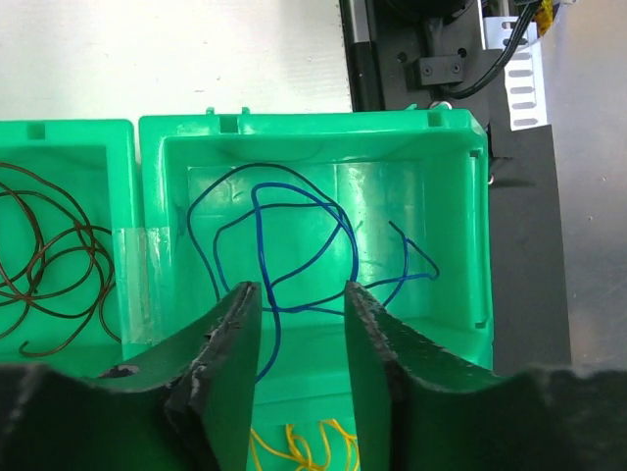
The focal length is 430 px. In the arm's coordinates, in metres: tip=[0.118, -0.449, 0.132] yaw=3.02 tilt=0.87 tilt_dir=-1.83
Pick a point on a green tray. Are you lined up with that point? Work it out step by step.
Green tray: at (378, 183)
Spot straight below the gripper: (278, 266)
Error right in the picture ~ 0.061 m
Error up in the picture ~ 0.051 m
Picture right, in the arm's axes = (cos(yaw), sin(yaw)) = (cos(3.02), sin(3.02)) = (-0.993, 0.121)
Picture up, in the arm's axes = (-sin(yaw), cos(yaw)) = (-0.121, -0.993)
Move = error right * picture right + error up * picture up = 0.061 * (-0.993, 0.121) + 0.051 * (-0.121, -0.993) = (-0.067, -0.043) m
Goal = tip + move = (0.118, -0.449) + (-0.067, -0.043) = (0.051, -0.492) m
Length of the move = sqrt((-0.067)**2 + (-0.043)**2) = 0.080 m
Lined up (within 0.02 m)? 0.080 >= 0.02, so no
